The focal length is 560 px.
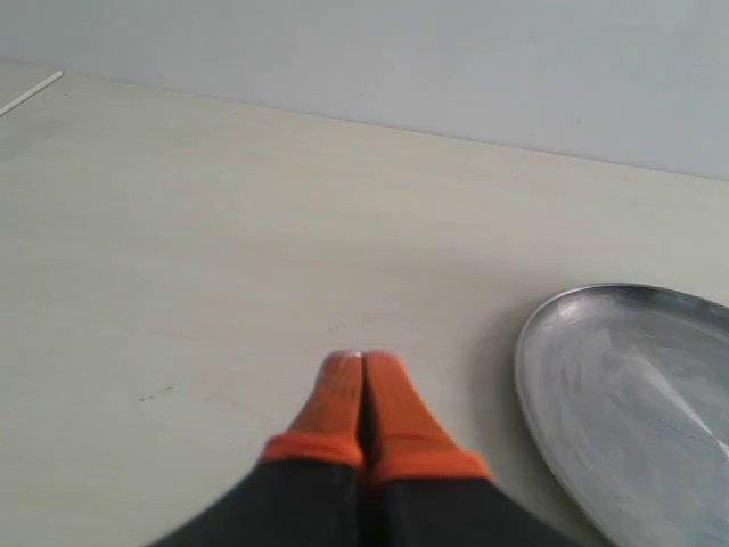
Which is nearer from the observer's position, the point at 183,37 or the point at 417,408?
the point at 417,408

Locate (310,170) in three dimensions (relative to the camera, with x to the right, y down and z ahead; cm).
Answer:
(-5.0, -7.6, 54.5)

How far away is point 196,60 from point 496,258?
0.40 meters

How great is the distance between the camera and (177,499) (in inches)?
10.54

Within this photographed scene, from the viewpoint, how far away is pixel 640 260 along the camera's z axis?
494 millimetres

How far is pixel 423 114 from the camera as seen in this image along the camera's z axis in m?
0.64

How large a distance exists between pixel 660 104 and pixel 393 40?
0.973 feet

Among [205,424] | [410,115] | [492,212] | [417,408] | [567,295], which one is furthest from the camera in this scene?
[410,115]

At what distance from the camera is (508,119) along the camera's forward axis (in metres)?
0.64

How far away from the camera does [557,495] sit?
0.972ft

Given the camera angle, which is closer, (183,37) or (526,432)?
(526,432)

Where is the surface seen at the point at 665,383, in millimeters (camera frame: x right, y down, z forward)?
(198, 88, 369)

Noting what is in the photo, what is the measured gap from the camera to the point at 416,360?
360 millimetres

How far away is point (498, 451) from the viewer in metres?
0.31

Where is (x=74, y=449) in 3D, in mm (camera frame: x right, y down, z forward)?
(-143, 100, 281)

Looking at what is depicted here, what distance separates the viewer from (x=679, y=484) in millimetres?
308

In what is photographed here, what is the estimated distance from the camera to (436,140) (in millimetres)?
640

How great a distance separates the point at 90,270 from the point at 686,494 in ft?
1.27

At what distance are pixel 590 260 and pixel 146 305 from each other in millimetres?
357

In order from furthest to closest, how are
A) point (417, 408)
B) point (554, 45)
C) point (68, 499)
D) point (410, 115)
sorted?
1. point (410, 115)
2. point (554, 45)
3. point (68, 499)
4. point (417, 408)

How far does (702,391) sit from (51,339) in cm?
40.7

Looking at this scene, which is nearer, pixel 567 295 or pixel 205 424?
pixel 205 424

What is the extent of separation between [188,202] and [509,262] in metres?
0.27
